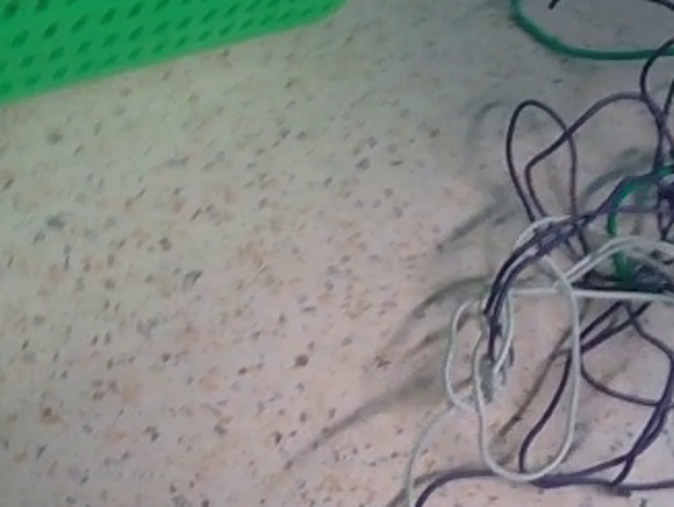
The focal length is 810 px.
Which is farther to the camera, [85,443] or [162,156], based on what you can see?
[162,156]

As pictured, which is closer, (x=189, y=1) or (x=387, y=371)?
(x=189, y=1)

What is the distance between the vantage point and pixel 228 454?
0.636 ft

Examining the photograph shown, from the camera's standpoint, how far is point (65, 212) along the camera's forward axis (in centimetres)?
20.6

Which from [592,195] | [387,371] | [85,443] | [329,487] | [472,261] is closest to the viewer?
[85,443]

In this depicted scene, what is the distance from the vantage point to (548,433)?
0.774 feet

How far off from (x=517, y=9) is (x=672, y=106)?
7.2 centimetres

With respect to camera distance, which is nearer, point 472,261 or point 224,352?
point 224,352

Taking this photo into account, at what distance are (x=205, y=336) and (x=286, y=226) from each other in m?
0.043

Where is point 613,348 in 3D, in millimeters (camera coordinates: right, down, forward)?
(86, 30, 261)

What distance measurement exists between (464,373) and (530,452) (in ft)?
0.094

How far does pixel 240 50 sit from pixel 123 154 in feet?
0.189

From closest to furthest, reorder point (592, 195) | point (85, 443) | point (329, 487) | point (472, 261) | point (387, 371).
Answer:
point (85, 443), point (329, 487), point (387, 371), point (472, 261), point (592, 195)

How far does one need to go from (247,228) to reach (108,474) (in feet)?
0.261

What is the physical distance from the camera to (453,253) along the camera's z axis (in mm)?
252

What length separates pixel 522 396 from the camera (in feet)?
0.781

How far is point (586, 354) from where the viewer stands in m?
0.255

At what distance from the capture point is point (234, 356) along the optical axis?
207 mm

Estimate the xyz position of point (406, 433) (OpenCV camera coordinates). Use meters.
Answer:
(0.018, 0.049, 0.217)

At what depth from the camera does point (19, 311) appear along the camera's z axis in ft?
0.620

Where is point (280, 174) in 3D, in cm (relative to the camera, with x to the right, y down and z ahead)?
(-1.7, -2.3, 24.0)

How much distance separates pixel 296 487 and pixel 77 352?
2.51 inches

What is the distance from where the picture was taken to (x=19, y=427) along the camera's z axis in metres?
0.176
